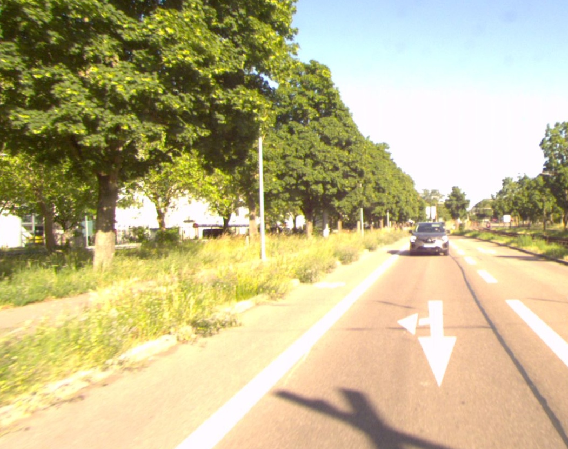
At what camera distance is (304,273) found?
13650 millimetres

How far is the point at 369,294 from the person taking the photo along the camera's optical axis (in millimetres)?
11375

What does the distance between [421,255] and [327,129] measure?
14956 mm

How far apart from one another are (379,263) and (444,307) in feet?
34.9

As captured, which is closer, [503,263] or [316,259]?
[316,259]

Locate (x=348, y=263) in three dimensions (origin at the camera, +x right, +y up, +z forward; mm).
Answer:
(2535, -1443, 18333)

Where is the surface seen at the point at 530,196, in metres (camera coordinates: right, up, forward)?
(32.41, 3.79, 58.99)

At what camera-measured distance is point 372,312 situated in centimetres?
906

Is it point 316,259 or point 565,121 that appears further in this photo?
point 565,121

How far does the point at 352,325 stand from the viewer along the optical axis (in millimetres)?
8044

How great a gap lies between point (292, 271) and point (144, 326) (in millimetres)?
5780

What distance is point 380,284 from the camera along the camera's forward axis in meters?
12.9

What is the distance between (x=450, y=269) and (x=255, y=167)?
1199 centimetres

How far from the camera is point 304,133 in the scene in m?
34.6

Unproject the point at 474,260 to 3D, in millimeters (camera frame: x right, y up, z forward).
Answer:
(7607, -1454, 18443)

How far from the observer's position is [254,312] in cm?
980

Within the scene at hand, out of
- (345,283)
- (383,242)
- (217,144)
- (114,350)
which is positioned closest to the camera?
(114,350)

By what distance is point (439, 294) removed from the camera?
418 inches

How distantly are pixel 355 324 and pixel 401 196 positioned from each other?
63992 mm

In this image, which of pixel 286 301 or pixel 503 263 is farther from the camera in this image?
pixel 503 263

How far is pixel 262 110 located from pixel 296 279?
4.31m

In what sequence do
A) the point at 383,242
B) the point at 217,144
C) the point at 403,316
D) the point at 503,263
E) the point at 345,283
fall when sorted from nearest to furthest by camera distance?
the point at 403,316 → the point at 345,283 → the point at 217,144 → the point at 503,263 → the point at 383,242

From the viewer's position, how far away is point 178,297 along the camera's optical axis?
796 cm
